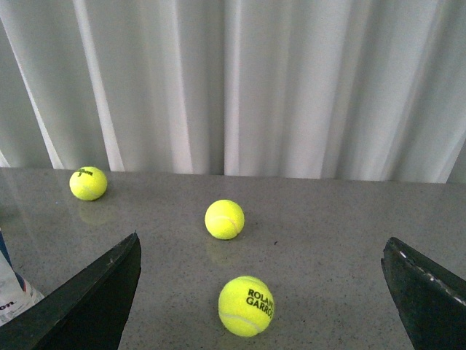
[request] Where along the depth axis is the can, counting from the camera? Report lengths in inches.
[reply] 11.7
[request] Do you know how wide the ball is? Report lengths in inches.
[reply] 2.6
